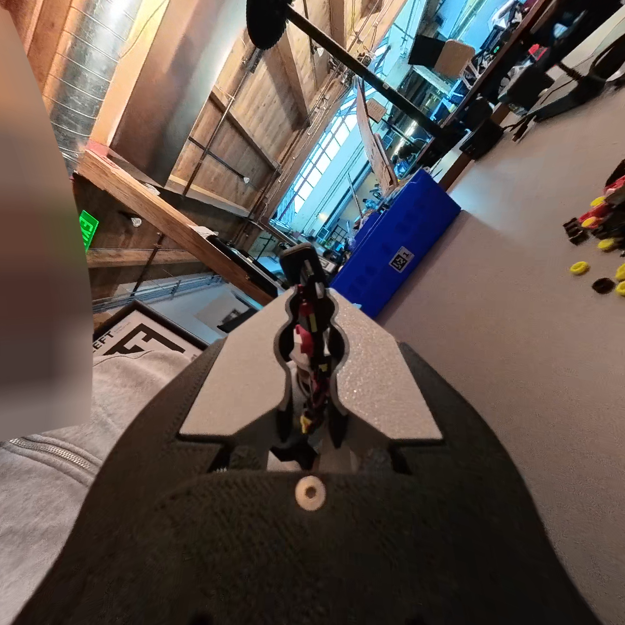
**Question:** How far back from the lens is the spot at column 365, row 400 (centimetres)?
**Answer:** 7.2 centimetres

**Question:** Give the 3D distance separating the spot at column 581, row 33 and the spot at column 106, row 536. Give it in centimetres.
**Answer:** 316.7 centimetres

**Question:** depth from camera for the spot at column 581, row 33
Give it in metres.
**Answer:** 1.764 metres

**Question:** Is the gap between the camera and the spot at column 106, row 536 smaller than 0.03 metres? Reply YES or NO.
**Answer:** NO

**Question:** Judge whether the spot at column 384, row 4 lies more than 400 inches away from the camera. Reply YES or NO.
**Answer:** NO

